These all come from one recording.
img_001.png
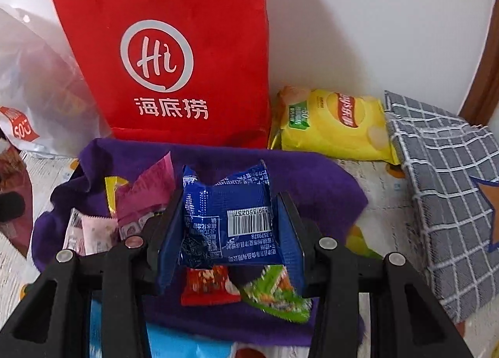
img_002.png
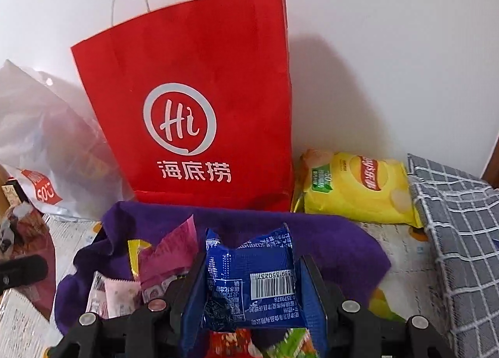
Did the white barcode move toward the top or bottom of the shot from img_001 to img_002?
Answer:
Bottom
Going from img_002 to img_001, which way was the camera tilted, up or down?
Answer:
Down
